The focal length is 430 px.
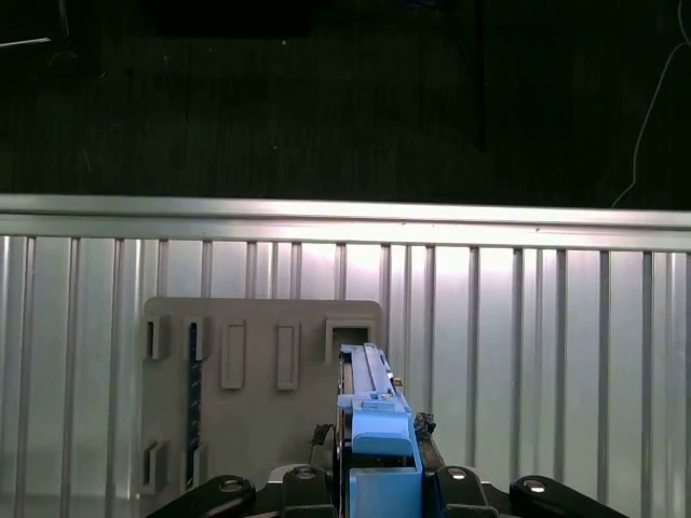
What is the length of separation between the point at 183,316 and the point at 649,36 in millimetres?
1499

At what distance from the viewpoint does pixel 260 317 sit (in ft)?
1.204

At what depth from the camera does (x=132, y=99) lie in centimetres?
119.5

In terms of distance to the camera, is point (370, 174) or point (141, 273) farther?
point (370, 174)

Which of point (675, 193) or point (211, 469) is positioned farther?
point (675, 193)

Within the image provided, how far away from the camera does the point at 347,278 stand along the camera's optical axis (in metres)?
0.380

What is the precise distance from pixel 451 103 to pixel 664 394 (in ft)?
3.271

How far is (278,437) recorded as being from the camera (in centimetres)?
36.7

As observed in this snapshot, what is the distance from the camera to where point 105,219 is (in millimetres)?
378

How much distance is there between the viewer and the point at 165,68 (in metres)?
1.197

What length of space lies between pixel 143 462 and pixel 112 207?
0.219 m

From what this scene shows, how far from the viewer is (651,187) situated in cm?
120.5

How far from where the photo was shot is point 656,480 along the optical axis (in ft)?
1.243

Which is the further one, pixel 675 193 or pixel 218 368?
pixel 675 193

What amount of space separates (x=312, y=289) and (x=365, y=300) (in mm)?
48

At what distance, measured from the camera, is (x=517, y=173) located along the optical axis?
1196 millimetres

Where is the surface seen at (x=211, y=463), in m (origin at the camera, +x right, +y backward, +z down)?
(-0.116, -0.365, 0.172)

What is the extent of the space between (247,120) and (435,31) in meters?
0.589

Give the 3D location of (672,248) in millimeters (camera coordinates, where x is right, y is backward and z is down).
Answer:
(296, -383, -14)

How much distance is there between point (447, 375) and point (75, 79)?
1.333 m

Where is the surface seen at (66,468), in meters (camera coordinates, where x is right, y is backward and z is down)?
(-0.246, -0.373, 0.181)
